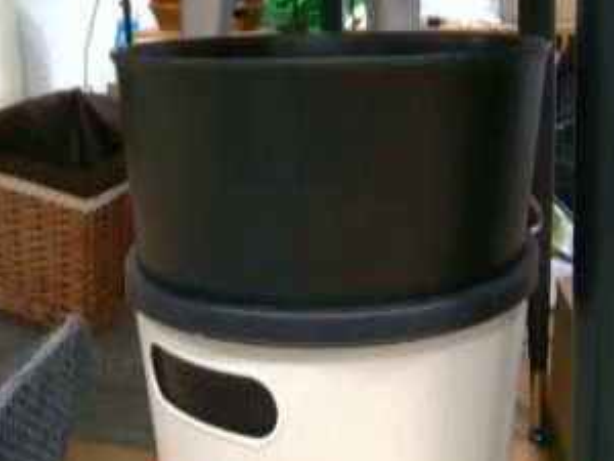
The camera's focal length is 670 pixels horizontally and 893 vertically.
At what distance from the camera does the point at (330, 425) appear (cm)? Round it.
~28 centimeters
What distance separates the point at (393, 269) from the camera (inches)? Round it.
~11 inches
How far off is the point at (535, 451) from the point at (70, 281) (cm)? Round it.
~77 centimeters
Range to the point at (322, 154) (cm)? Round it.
~26 centimeters
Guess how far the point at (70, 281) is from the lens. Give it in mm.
~1069 millimeters
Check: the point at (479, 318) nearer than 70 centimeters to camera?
yes
